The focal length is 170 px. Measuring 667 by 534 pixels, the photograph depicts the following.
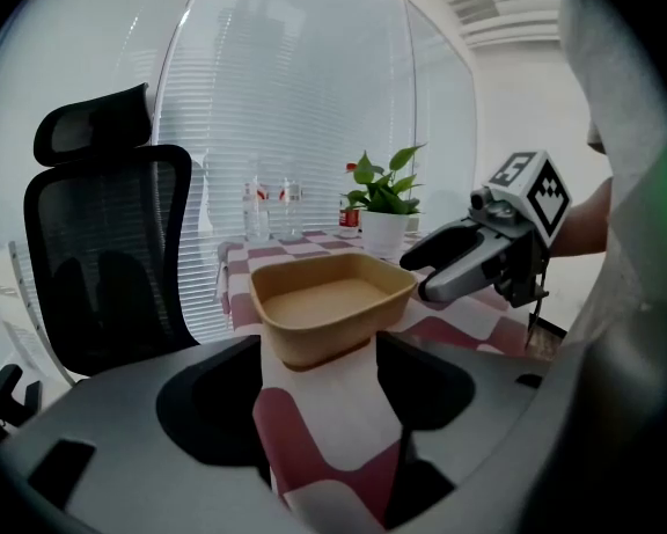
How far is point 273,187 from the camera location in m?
0.394

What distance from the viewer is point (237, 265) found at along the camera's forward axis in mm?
283

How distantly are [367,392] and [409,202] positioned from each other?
13.78 inches

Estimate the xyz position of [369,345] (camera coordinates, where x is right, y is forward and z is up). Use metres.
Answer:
(0.033, 0.150, -0.071)

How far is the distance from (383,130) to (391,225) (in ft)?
1.951

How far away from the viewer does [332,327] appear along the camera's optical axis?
114mm

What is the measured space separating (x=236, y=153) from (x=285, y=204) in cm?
23.3

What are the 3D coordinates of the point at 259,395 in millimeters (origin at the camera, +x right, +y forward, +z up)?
(-47, 97, -87)

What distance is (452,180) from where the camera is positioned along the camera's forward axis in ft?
3.370

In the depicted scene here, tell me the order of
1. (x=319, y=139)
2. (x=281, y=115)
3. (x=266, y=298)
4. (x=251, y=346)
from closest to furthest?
(x=251, y=346), (x=266, y=298), (x=281, y=115), (x=319, y=139)

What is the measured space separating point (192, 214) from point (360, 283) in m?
0.496

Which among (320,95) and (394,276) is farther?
(320,95)

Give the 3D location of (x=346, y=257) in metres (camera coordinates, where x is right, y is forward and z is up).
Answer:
(0.019, 0.246, 0.013)

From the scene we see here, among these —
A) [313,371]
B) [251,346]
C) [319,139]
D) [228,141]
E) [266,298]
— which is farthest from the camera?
[319,139]

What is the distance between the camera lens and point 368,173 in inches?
13.91

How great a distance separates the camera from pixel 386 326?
0.165 meters

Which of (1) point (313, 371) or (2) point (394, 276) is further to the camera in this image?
(2) point (394, 276)

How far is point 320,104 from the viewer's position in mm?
458

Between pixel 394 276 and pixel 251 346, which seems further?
pixel 394 276

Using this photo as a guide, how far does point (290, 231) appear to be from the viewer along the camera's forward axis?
0.446 meters

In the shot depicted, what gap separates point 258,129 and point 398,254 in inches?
20.92

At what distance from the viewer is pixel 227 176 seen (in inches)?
16.35

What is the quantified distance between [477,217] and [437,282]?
114 millimetres
